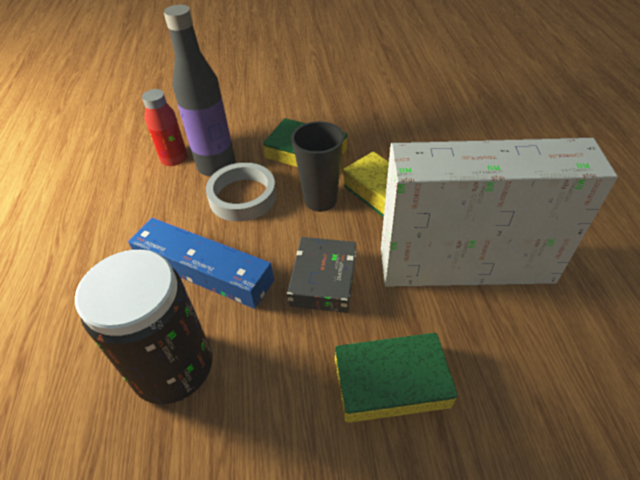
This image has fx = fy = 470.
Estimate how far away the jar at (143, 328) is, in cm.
38.6
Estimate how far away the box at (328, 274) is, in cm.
55.8
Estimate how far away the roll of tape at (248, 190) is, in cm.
63.8
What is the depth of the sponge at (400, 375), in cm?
46.1
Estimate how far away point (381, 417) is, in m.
0.459
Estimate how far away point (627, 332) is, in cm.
51.3
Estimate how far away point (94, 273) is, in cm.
40.3
